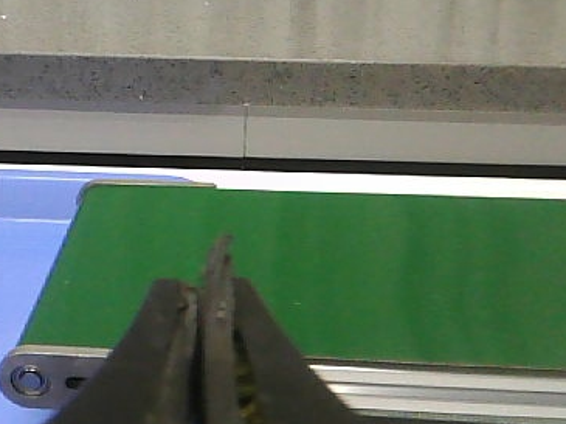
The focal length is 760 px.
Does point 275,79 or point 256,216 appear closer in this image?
point 256,216

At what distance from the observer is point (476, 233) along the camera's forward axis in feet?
1.35

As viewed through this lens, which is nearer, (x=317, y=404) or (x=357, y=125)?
(x=317, y=404)

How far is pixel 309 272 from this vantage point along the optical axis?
0.37 metres

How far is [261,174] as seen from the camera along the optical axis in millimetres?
624

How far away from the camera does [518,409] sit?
31.8cm

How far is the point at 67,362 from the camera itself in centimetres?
29.8

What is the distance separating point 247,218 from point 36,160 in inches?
11.30

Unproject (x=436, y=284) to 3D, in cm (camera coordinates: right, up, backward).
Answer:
(7.0, -3.3, -36.7)

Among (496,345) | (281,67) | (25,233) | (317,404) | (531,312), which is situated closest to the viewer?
(317,404)

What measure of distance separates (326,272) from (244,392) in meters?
0.28

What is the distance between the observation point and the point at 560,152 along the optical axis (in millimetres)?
646

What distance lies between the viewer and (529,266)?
0.39m

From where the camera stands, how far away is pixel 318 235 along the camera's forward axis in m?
0.40

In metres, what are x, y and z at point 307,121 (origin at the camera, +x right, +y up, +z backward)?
(0.020, 0.073, -0.620)

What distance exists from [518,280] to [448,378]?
0.274 ft

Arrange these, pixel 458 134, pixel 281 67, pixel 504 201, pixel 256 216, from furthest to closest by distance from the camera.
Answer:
1. pixel 458 134
2. pixel 281 67
3. pixel 504 201
4. pixel 256 216

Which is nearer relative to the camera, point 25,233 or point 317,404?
point 317,404

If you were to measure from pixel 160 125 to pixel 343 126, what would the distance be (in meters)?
0.15

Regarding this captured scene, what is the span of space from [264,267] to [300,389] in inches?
11.17

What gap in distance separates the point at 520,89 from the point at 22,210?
0.39m

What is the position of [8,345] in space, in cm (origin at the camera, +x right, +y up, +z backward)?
(-14.6, -7.1, -40.1)

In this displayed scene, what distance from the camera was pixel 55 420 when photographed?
7.7cm
